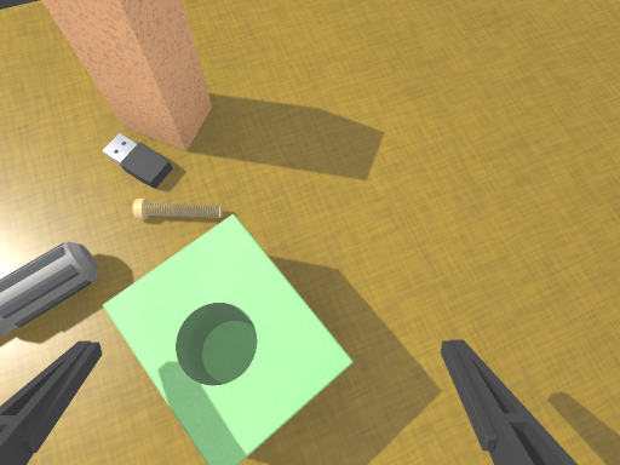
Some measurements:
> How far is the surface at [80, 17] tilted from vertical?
0 deg
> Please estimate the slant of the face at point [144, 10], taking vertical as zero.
0 deg
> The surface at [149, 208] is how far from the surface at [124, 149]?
0.03m
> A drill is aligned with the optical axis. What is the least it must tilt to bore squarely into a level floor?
20 deg
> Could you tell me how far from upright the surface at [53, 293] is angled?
22 deg
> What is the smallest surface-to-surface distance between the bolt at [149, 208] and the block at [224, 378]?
0.02m
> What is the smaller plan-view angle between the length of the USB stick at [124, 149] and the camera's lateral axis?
32 deg
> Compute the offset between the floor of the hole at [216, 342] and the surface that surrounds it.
0.04m
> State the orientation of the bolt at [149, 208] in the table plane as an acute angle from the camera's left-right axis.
1 deg
